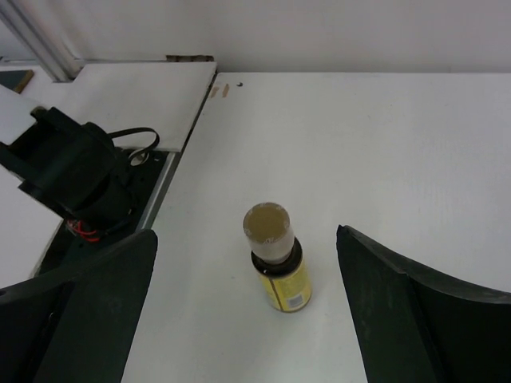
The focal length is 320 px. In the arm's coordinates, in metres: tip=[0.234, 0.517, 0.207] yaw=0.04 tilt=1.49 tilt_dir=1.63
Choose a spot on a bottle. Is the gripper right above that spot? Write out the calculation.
Bottle: at (276, 257)
Where the gripper would land: (276, 323)
Offset right in the picture ≈ 0.010 m
Offset up in the picture ≈ 0.011 m
Picture right, in the arm's axes = (cos(yaw), sin(yaw)) = (cos(0.04), sin(0.04)) = (0.999, 0.040)
Picture up, in the arm's axes = (-sin(yaw), cos(yaw)) = (-0.040, 0.999)
Move = offset right · picture right + offset up · picture up = 0.010 · (0.999, 0.040) + 0.011 · (-0.040, 0.999) = (0.010, 0.011) m
Target = tip + move = (0.234, 0.517) + (0.010, 0.011) = (0.244, 0.528) m
Distance to move = √(0.010² + 0.011²) = 0.015 m
Lined up (within 0.02 m)? 0.015 < 0.02, so yes
